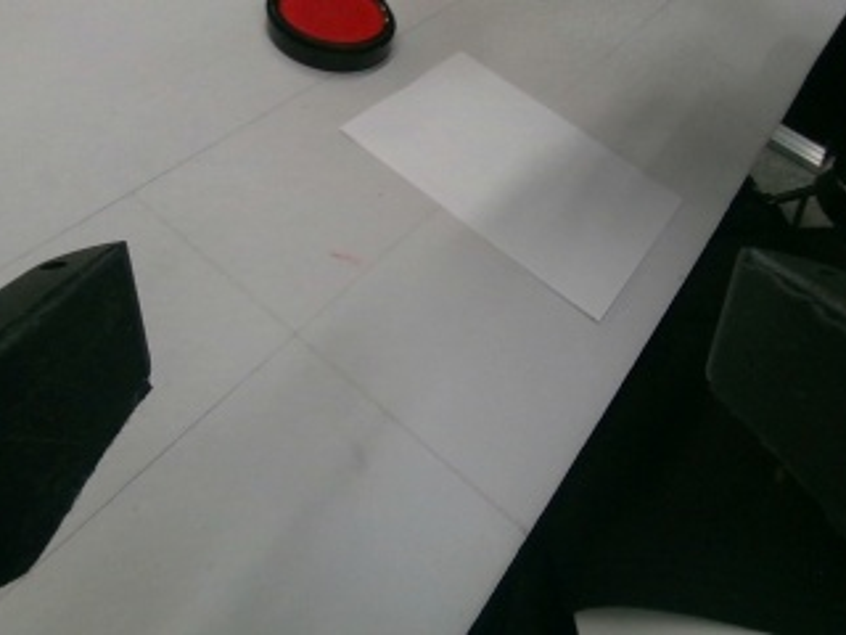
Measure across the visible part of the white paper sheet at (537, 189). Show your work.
Physical span ≈ 14.8 cm
Edges: (396, 92), (640, 260)
Apparent span = √((640 - 396)² + (260 - 92)²) = 296 px
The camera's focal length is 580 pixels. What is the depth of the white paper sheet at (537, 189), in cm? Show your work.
Distance from the camera = focal length · physical span / apparent span = 580 · 14.8 / 296 = 29.0 cm
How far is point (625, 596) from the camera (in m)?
0.216
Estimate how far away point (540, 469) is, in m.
0.207
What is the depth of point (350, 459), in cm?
19.5
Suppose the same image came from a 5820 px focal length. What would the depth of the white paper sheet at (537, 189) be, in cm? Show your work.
Distance from the camera = focal length · physical span / apparent span = 5820 · 14.8 / 296 = 291.0 cm
